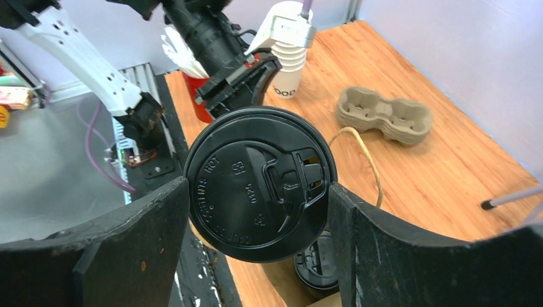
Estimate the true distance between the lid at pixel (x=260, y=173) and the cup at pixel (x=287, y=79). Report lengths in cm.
About 58.1 centimeters

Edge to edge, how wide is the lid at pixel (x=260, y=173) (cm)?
About 7.7 centimeters

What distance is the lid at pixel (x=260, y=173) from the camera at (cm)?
About 14.3 centimeters

